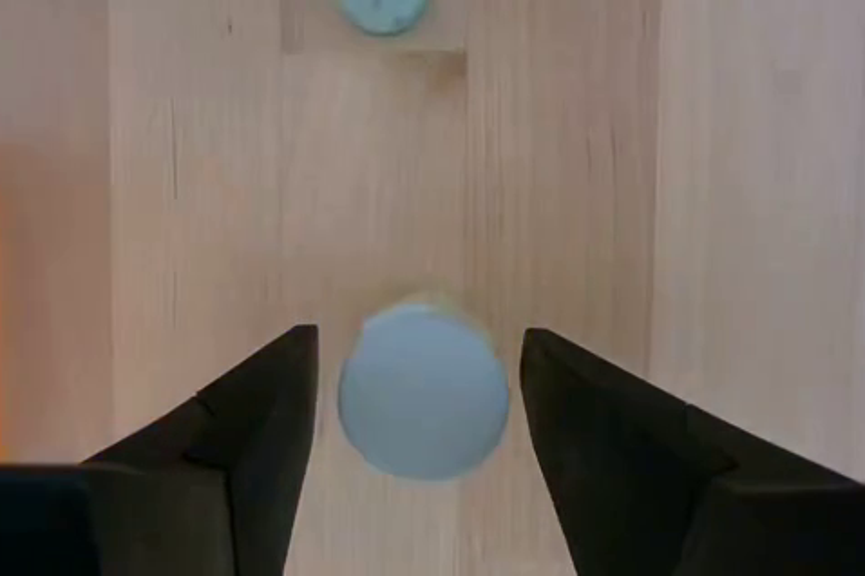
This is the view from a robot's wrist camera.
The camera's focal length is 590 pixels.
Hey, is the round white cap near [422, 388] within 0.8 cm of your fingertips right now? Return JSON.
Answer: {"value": false}
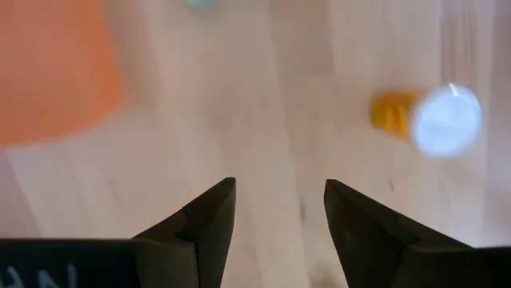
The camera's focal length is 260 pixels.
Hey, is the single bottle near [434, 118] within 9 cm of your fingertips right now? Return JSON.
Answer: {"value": false}
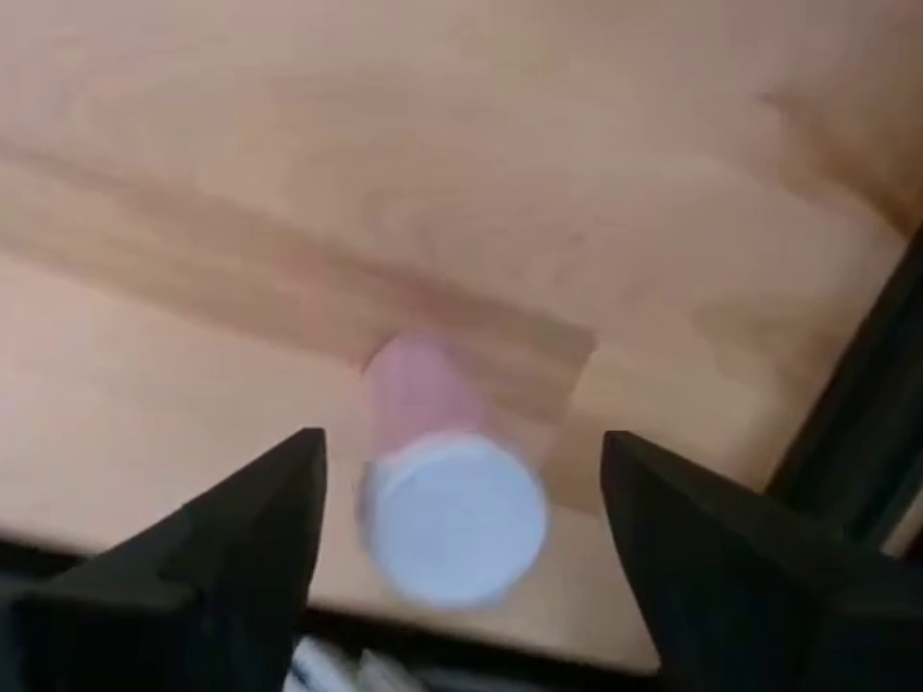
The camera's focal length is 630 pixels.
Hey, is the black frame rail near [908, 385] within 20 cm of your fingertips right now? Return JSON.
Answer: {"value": true}
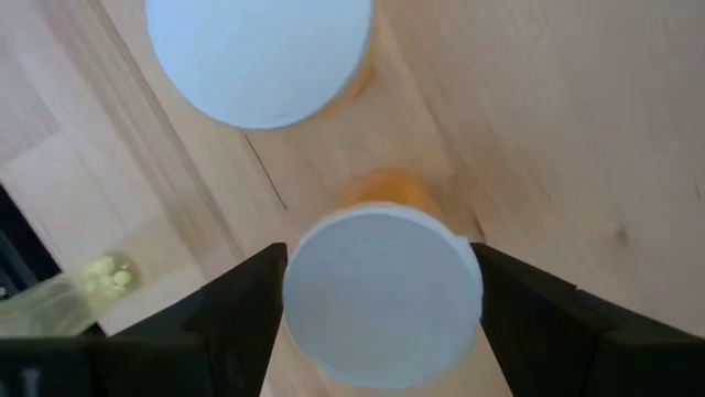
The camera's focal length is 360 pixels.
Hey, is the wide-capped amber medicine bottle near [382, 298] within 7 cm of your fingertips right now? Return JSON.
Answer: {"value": true}
